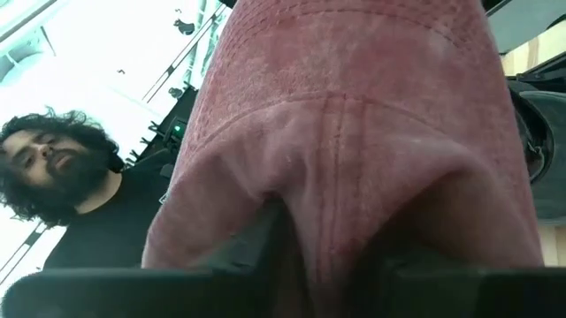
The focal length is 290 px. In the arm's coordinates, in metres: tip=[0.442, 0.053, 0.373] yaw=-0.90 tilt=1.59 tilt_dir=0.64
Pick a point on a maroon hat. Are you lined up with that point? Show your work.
Maroon hat: at (355, 115)
Where the gripper would land, going straight down: (307, 209)
Offset right in the picture: about 0.038 m
Offset up in the picture: about -0.021 m (measured parallel to the ground, though from here the point appears above the landing spot)
Picture right, in the arm's axes = (cos(yaw), sin(yaw)) = (cos(-0.90), sin(-0.90)) = (0.622, -0.783)
Picture up, in the arm's axes = (-sin(yaw), cos(yaw)) = (0.783, 0.622)
Move = offset right * picture right + offset up * picture up = 0.038 * (0.622, -0.783) + (-0.021) * (0.783, 0.622) = (0.007, -0.043) m
Goal = tip + move = (0.442, 0.053) + (0.007, -0.043) = (0.449, 0.010) m
Distance to move = sqrt(0.007^2 + (-0.043)^2) = 0.044 m
Lined up (within 0.02 m)? 0.044 >= 0.02, so no
